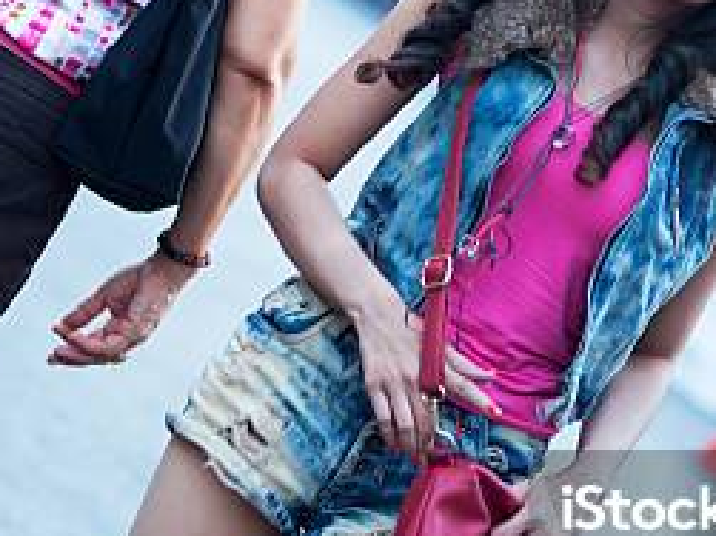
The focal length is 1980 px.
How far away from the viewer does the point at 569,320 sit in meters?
2.70

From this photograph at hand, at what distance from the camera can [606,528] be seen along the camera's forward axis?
2.91 metres

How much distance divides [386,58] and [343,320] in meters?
0.38

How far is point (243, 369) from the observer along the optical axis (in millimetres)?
2781

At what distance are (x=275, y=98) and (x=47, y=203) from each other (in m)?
0.39

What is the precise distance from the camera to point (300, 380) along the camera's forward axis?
2.75 m

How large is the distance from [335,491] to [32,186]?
601mm

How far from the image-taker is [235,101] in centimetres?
294

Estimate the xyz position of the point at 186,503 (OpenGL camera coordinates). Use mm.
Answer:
(-239, -328, -2749)

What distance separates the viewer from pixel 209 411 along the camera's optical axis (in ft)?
9.03

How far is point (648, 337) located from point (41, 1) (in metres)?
1.00

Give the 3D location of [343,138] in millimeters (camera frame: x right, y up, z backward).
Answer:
(-20, 186, -2849)

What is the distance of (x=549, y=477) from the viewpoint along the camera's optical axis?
8.81ft

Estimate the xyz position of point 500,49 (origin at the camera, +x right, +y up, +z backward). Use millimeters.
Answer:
(197, 301, -2740)

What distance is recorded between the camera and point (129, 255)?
8154mm

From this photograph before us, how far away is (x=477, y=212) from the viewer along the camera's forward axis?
2.71 meters

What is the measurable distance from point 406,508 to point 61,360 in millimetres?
889

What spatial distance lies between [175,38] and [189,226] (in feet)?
1.28
